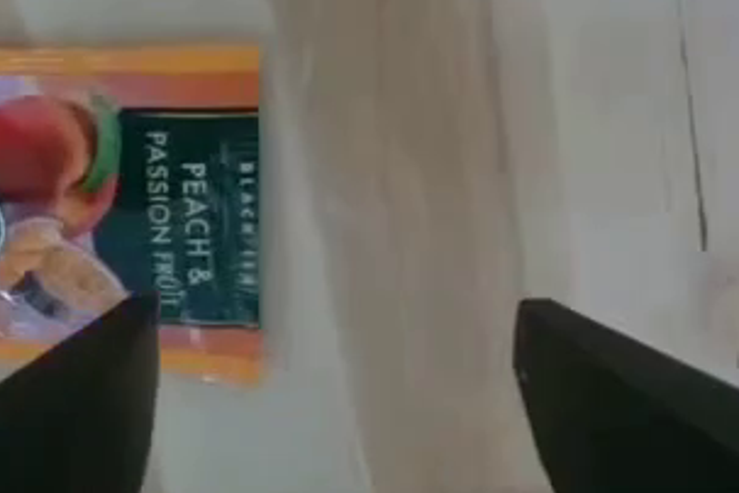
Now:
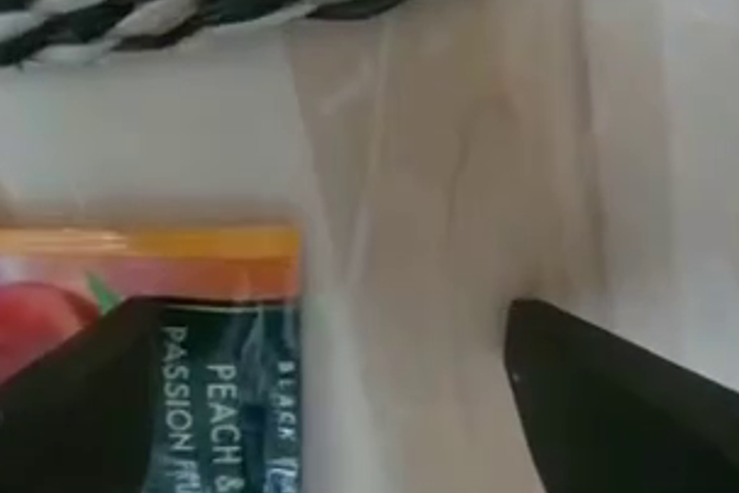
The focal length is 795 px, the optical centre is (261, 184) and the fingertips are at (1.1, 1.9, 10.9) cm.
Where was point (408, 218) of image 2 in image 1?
[344, 39]
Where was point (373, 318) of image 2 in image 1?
[319, 126]
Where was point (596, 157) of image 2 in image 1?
out of view
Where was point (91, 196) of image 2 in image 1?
[94, 20]
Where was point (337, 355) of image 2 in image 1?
[289, 158]
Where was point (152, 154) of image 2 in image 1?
out of view
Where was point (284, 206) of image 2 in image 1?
[247, 28]
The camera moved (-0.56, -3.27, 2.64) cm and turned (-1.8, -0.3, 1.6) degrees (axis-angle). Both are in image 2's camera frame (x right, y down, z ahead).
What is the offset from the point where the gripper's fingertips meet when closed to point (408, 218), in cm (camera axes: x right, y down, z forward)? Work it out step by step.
Match in image 1: (344, 39)
Lens distortion: small
Corrected for the turn = (344, 39) rotated by (1.8, 0.3, -1.6) degrees = (344, 11)
Parallax in y = 11 - 218 = -207 px
Pixels from centre = 11 - 184 = -173 px
Depth = (focal length × move down - pixels from centre × move ahead) / parallax = (795 × (-3.27) - (-173) × 2.64) / (-207) = (-2599.65 - (-456.72)) / (-207) = -2142.93 / (-207) = 10.4 cm
Right of the camera = (x - centre x) × depth / focal length = (408 - 261) × 10.4 / 795 = 1.9 cm
Down from the camera = (y - centre y) × depth / focal length = (218 - 184) × 10.4 / 795 = 0.4 cm
From the fingertips = (right, down, depth) - fingertips = (1.9, 0.4, 10.4) - (1.1, 1.9, 10.9) = (0.8, -1.5, -0.5) cm
Would closing now pinch that exact spot? maybe
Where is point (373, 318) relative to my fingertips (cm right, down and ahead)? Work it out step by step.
Match in image 1: (319, 126)
Lens distortion: small
Corrected for the turn = (319, 126) rotated by (1.8, 0.3, -1.6) degrees = (321, 99)
Parallax in y = 99 - 318 = -219 px
Pixels from centre = 99 - 184 = -85 px
Depth = (focal length × move down - pixels from centre × move ahead) / parallax = (795 × (-3.27) - (-85) × 2.64) / (-219) = (-2599.65 - (-224.4)) / (-219) = -2375.25 / (-219) = 10.8 cm
Right of the camera = (x - centre x) × depth / focal length = (373 - 261) × 10.8 / 795 = 1.5 cm
Down from the camera = (y - centre y) × depth / focal length = (318 - 184) × 10.8 / 795 = 1.8 cm
From the fingertips = (right, down, depth) - fingertips = (1.5, 1.8, 10.8) - (1.1, 1.9, 10.9) = (0.4, -0.1, -0.1) cm
Would closing now pinch that exact spot? yes
